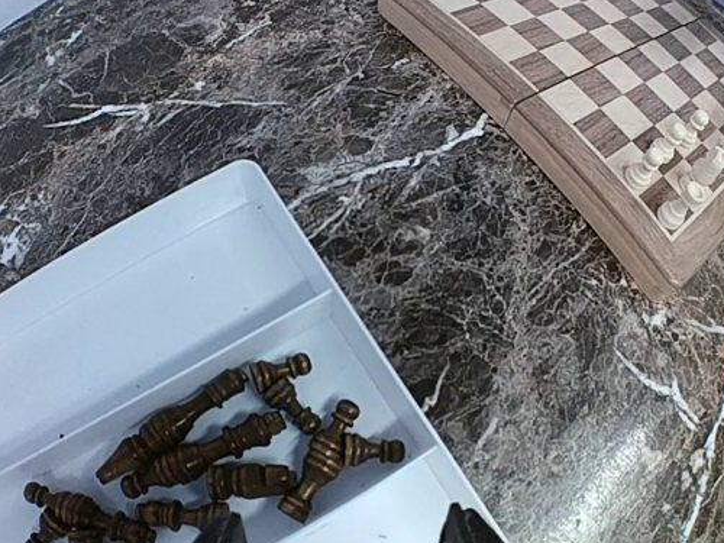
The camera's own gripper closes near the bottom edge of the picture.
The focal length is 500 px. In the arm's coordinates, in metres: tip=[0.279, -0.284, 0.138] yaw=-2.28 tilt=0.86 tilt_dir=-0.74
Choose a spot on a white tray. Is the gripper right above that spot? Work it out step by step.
White tray: pixel (71, 343)
Where the gripper would land: (333, 514)
Error right in the picture ≈ -0.136 m
Error up in the picture ≈ 0.077 m
Picture right, in the arm's axes = (cos(yaw), sin(yaw)) = (cos(-2.28), sin(-2.28)) = (-0.651, -0.759)
Picture up, in the arm's axes = (-sin(yaw), cos(yaw)) = (0.759, -0.651)
Move = error right · picture right + error up · picture up = -0.136 · (-0.651, -0.759) + 0.077 · (0.759, -0.651) = (0.147, 0.053) m
Target = tip + move = (0.279, -0.284) + (0.147, 0.053) = (0.426, -0.231) m
Distance to move = √(0.147² + 0.053²) = 0.156 m
Lined up (within 0.02 m)? 0.156 ≥ 0.02, so no
